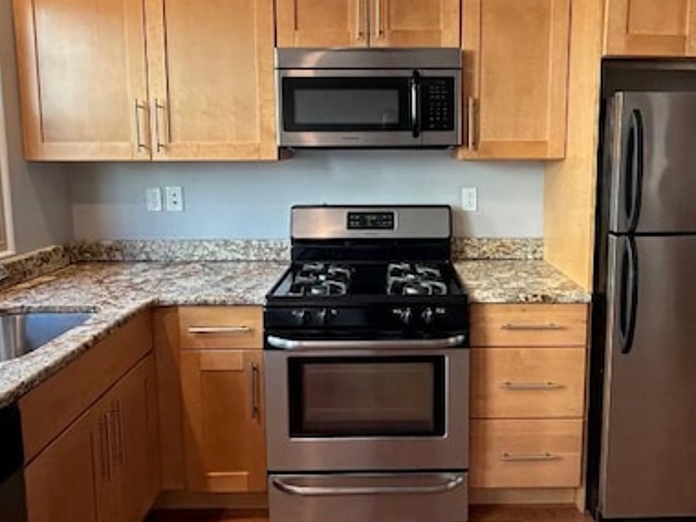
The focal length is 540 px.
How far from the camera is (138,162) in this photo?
2555 millimetres

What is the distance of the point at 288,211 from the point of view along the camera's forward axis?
2.68 m

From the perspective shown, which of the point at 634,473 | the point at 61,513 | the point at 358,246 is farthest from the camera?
the point at 358,246

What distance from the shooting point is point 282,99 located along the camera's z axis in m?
2.23

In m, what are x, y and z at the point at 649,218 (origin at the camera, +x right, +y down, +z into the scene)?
(1.07, -0.15, 1.81)

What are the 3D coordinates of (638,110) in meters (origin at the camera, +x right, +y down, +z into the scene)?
(1.01, -0.52, 1.73)

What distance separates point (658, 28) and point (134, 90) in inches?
83.2

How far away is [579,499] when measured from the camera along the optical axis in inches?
87.9

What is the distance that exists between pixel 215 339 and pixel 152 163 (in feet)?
3.36

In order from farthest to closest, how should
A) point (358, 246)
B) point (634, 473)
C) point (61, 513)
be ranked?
point (358, 246) > point (634, 473) > point (61, 513)

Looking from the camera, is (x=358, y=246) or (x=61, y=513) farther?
(x=358, y=246)

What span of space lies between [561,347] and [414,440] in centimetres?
66

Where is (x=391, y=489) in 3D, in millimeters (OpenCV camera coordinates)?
(174, 852, 2141)

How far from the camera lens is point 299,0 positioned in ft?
7.09

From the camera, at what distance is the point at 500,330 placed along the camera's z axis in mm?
2059

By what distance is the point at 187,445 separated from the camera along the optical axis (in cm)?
226

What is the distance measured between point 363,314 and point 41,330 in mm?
1148

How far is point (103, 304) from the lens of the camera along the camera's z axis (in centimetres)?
206

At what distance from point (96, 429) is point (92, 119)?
50.8 inches

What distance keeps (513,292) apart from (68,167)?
2154 millimetres

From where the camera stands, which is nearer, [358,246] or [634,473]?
[634,473]

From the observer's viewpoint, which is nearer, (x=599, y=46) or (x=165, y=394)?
(x=599, y=46)

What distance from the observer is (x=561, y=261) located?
7.70 feet
